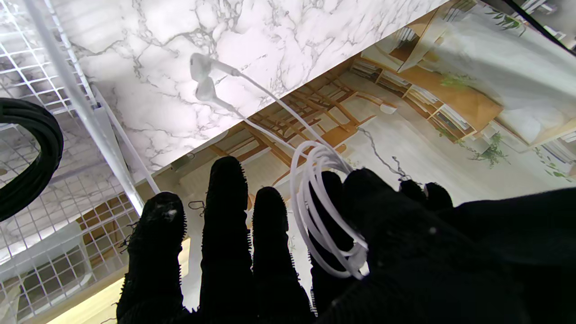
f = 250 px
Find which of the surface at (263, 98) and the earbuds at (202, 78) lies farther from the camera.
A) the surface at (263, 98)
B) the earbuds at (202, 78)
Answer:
A
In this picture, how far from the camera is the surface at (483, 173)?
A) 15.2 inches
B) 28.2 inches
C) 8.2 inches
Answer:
B
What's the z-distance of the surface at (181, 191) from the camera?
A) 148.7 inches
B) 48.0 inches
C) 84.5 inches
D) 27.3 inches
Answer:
D
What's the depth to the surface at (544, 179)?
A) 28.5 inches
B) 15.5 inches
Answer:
A
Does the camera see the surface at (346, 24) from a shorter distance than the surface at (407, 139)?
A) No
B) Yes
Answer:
B
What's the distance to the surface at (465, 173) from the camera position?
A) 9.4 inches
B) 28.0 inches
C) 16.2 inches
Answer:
B
